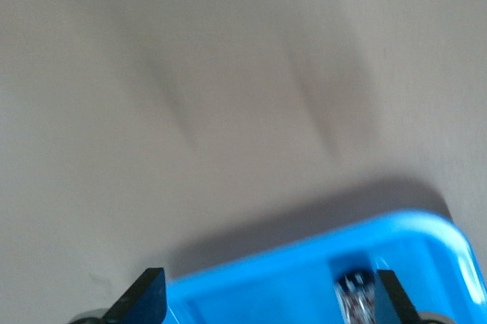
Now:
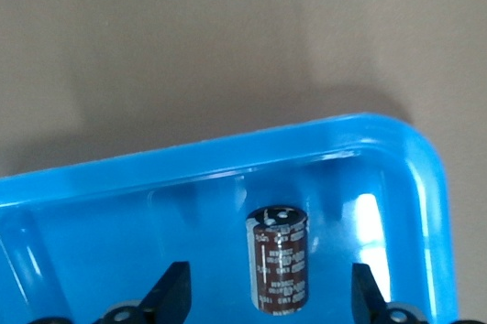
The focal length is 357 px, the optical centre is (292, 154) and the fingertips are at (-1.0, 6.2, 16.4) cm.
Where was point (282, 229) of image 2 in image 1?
[359, 290]
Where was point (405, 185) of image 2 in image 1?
[443, 252]
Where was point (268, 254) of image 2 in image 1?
[353, 309]
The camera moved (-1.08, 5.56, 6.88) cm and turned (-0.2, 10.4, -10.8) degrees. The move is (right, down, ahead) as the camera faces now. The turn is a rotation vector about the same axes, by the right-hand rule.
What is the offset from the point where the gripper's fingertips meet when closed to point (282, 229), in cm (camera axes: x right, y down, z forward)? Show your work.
Match in image 1: (359, 290)
Lens distortion: small
With the camera's turn undone = (359, 290) rotated by (0.2, -10.4, 10.8) degrees = (268, 291)
Shift in y = 291 - 229 = 62 px
Pixels from centre = 291 - 154 = 137 px
Depth = (focal length * move down - pixels from centre * move ahead) / shift = (357 * 5.56 - 137 * 6.88) / 62 = (1984.92 - 942.56) / 62 = 1042.36 / 62 = 16.8 cm
Right of the camera = (x - centre x) * depth / focal length = (282 - 292) * 16.8 / 357 = -0.5 cm
Down from the camera = (y - centre y) * depth / focal length = (229 - 154) * 16.8 / 357 = 3.5 cm
From the fingertips = (right, down, depth) - fingertips = (-0.5, 3.5, 16.8) - (-1.0, 6.2, 16.4) = (0.5, -2.7, 0.4) cm
Between the fingers? no
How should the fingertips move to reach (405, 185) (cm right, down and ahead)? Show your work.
Match in image 1: (443, 252)
Lens distortion: small
With the camera's turn undone = (443, 252) rotated by (0.2, -10.4, 10.8) degrees = (352, 265)
Shift in y = 265 - 185 = 80 px
Pixels from centre = 265 - 154 = 111 px
Depth = (focal length * move down - pixels from centre * move ahead) / shift = (357 * 5.56 - 111 * 6.88) / 80 = (1984.92 - 763.68) / 80 = 1221.24 / 80 = 15.3 cm
Right of the camera = (x - centre x) * depth / focal length = (405 - 292) * 15.3 / 357 = 4.8 cm
Down from the camera = (y - centre y) * depth / focal length = (185 - 154) * 15.3 / 357 = 1.3 cm
From the fingertips = (right, down, depth) - fingertips = (4.8, 1.3, 15.3) - (-1.0, 6.2, 16.4) = (5.8, -4.9, -1.1) cm
Between the fingers? no
